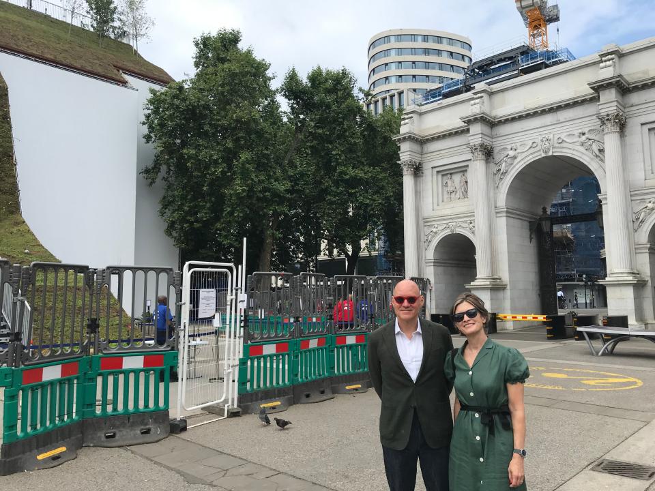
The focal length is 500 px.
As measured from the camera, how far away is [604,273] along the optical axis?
158ft

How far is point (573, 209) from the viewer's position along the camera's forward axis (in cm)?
4906

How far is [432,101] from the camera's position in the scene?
34062 mm

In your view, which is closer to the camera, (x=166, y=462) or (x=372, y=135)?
(x=166, y=462)

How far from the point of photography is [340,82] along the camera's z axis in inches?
1270

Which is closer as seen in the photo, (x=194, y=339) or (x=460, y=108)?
(x=194, y=339)

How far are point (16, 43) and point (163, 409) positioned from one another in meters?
30.8

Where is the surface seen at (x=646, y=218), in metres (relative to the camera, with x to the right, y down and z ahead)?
(13.23, -1.12, 20.91)

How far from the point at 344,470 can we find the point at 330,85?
29277 mm

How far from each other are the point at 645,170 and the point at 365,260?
3331 cm

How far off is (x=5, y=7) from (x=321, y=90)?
2585 centimetres

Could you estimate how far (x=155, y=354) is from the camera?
680 centimetres

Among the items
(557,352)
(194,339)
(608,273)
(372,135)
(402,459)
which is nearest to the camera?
(402,459)

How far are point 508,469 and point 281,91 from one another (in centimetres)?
3226

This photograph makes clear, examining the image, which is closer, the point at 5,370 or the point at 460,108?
the point at 5,370

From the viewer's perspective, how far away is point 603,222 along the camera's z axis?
22484 millimetres

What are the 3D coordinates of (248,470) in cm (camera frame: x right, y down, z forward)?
(-84, 238, 531)

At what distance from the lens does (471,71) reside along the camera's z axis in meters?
41.5

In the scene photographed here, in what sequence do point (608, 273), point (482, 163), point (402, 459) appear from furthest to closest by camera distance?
point (482, 163) > point (608, 273) > point (402, 459)

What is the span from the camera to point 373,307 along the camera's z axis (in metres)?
10.3

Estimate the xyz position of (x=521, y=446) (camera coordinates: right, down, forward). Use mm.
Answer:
(1037, 1074, 2693)

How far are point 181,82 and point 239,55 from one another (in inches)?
156

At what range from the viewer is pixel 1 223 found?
72.3 ft
